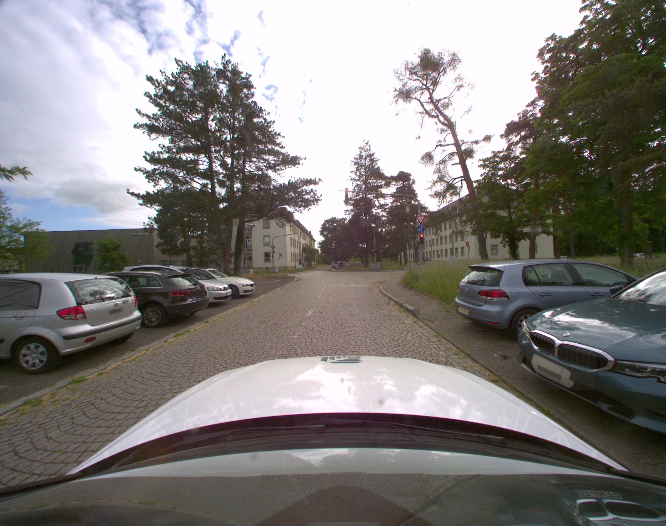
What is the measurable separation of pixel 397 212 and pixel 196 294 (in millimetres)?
35508

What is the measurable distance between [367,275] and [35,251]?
41.4 metres

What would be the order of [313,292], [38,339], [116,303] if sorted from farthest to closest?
[313,292] > [116,303] > [38,339]

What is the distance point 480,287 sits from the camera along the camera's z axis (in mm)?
4910

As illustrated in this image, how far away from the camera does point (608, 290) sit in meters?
3.62

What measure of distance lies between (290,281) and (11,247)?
3618cm

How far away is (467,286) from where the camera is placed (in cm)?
529

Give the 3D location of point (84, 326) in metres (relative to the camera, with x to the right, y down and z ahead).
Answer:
(-4.06, 1.03, 4.00)

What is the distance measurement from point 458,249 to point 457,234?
44.0 metres

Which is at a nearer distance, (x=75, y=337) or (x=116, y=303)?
(x=75, y=337)

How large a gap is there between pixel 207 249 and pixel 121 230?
75.0 ft

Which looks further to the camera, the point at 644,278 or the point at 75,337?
the point at 75,337

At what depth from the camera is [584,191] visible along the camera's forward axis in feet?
55.1

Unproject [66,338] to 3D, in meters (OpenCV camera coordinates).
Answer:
(-4.20, 1.18, 3.86)

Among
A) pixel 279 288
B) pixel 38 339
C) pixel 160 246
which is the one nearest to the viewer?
pixel 38 339

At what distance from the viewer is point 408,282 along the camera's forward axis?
13226mm

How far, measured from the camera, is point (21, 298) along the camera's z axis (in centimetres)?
394

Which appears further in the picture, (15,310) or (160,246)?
(160,246)

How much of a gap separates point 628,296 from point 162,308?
29.5 feet

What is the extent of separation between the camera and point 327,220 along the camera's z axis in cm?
6341

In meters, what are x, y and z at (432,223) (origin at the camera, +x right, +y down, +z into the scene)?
(8.39, -3.37, 22.08)

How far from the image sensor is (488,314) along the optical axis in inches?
184

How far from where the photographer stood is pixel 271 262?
52.8 metres
